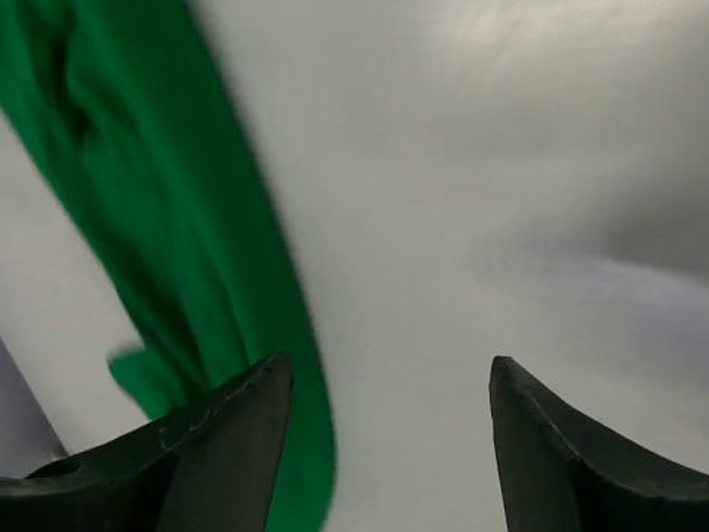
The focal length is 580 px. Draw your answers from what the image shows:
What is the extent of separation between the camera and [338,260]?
0.229 m

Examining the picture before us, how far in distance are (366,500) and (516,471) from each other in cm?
21.5

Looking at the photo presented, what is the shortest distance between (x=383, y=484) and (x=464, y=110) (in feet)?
0.637

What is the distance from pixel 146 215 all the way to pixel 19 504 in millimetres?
267

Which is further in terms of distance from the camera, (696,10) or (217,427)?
(696,10)

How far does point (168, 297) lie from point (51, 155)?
0.098 meters

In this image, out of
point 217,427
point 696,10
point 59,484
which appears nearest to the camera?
point 59,484

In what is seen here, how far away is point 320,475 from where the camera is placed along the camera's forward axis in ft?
1.026

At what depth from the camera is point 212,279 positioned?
10.76 inches

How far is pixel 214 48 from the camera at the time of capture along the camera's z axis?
0.222 metres

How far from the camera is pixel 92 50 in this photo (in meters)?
0.256

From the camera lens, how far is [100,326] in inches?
17.42

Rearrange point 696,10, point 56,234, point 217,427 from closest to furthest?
point 217,427 → point 696,10 → point 56,234

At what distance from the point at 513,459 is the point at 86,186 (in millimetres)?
288

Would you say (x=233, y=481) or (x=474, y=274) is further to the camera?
(x=474, y=274)

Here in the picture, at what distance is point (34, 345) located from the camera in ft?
1.957

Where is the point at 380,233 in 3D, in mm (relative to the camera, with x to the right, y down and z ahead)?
(10, -12, 207)

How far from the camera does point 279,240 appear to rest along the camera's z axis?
0.805 feet

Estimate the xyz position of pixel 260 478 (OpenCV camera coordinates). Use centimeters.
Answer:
(-1.9, 4.4, 11.9)

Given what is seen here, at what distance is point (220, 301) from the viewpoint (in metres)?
0.276

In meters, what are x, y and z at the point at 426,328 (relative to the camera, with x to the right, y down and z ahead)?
(0.027, 0.023, 0.213)

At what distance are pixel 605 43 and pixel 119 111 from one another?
0.213 metres

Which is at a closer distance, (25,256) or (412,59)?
(412,59)
